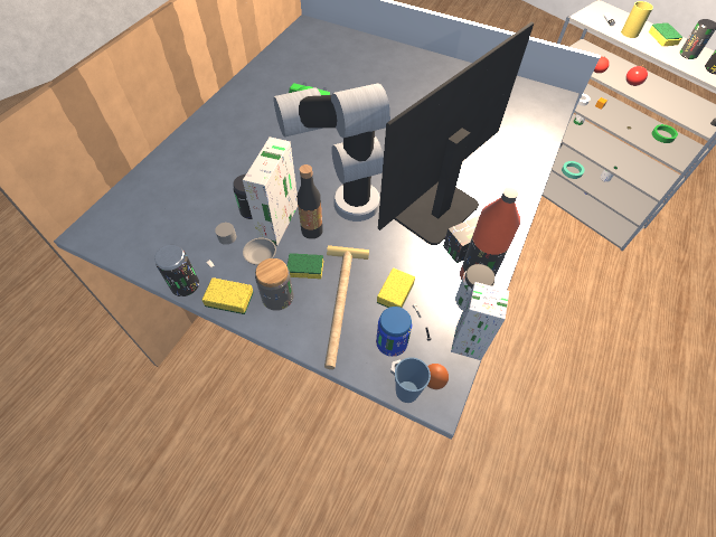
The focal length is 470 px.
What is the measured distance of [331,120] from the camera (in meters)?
1.087

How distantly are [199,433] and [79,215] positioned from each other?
953 mm

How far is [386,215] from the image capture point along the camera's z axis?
109.9cm

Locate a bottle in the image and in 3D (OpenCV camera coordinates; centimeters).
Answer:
(309, 205), at (-12.1, -15.8, 116.4)

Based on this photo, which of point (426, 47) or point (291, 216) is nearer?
point (291, 216)

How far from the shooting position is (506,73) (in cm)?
112.8

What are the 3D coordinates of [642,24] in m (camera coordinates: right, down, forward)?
(1.095, -0.940, 1.796)

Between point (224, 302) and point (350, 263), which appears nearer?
point (224, 302)

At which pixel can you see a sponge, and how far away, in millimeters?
(395, 289), 1153 millimeters

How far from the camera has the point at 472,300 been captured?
939 millimetres

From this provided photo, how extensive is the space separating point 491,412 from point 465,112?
49.76 inches

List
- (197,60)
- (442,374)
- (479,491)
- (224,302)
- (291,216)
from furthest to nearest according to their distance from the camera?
(479,491)
(197,60)
(291,216)
(224,302)
(442,374)

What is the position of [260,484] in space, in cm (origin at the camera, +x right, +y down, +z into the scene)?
(-35.9, 79.5, 171.5)

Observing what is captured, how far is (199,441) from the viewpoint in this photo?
1.798 meters

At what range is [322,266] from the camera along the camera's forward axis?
3.992ft

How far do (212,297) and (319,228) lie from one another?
33.0cm

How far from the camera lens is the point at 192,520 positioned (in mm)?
1647

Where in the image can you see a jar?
[177,270]

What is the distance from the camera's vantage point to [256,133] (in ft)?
4.972

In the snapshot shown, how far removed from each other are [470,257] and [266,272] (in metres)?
0.483
